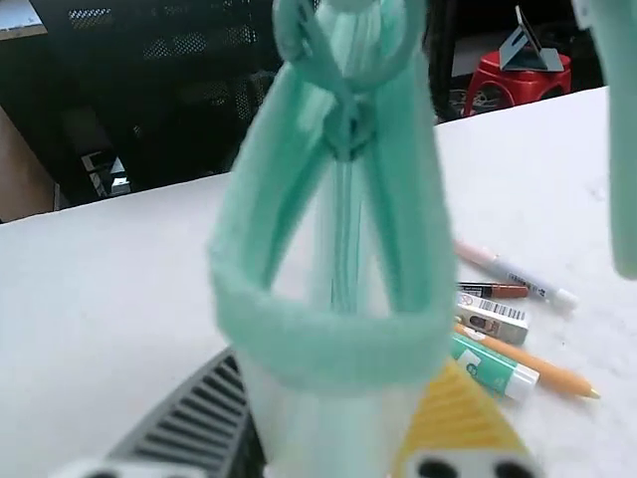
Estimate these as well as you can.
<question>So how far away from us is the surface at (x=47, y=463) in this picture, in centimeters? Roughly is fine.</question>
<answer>25 cm</answer>
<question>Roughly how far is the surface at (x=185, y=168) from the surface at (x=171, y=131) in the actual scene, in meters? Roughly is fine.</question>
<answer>0.06 m</answer>
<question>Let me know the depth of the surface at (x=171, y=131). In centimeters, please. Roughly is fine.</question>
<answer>58 cm</answer>
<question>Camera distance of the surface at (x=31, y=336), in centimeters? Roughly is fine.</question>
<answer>32 cm</answer>
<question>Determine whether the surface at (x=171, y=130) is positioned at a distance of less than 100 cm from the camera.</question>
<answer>yes</answer>
